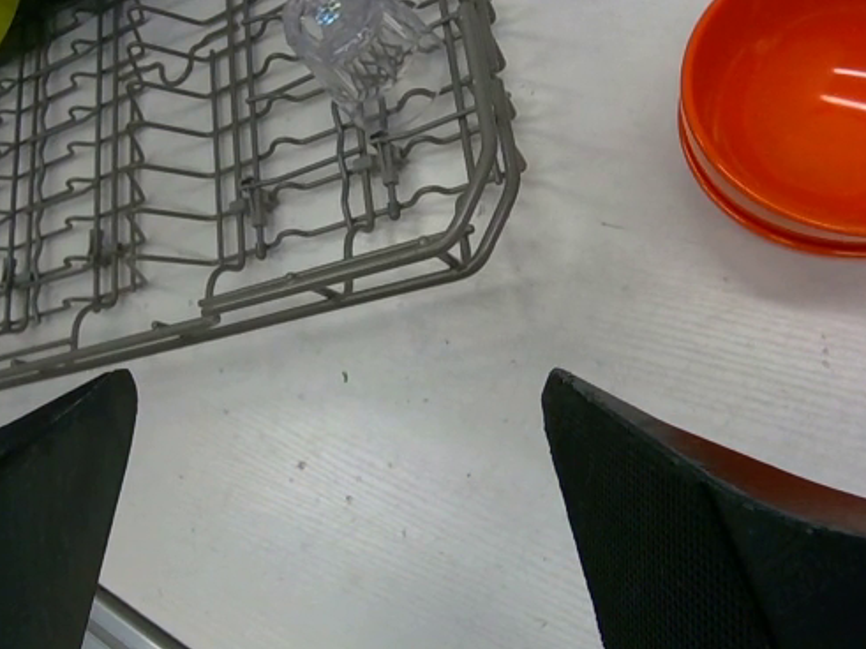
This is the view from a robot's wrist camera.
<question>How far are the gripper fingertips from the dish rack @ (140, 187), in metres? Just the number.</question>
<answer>0.343</answer>
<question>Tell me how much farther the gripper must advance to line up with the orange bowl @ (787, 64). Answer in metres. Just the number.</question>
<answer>0.141</answer>
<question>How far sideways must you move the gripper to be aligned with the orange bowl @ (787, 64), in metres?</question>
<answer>0.165 right</answer>
